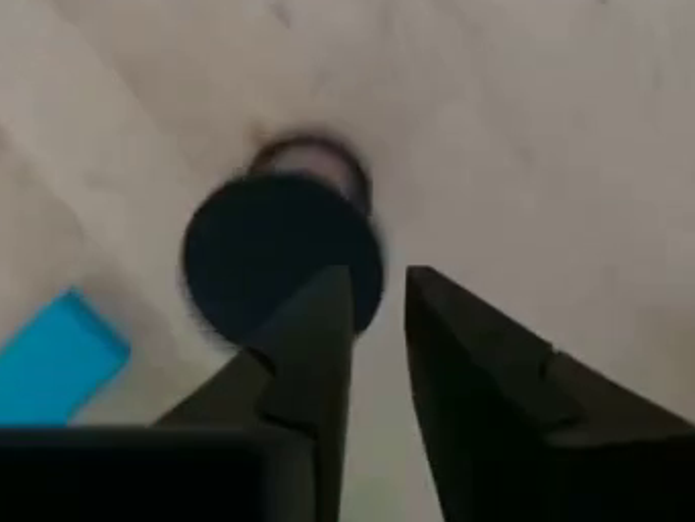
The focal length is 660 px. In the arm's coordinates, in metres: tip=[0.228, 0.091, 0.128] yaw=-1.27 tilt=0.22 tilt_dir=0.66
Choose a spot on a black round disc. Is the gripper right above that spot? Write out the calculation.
Black round disc: at (274, 229)
Where the gripper would land: (370, 232)
Offset right in the picture: about -0.022 m
Offset up in the picture: about 0.000 m
Picture right, in the arm's axes = (cos(yaw), sin(yaw)) = (cos(-1.27), sin(-1.27)) = (0.296, -0.955)
Picture up, in the arm's axes = (-sin(yaw), cos(yaw)) = (0.955, 0.296)
Move = offset right * picture right + offset up * picture up = -0.022 * (0.296, -0.955) + 0.000 * (0.955, 0.296) = (-0.007, 0.021) m
Goal = tip + move = (0.228, 0.091) + (-0.007, 0.021) = (0.221, 0.112) m
Length of the move = sqrt((-0.007)^2 + 0.021^2) = 0.022 m
Lined up (within 0.02 m)? 0.022 >= 0.02, so no
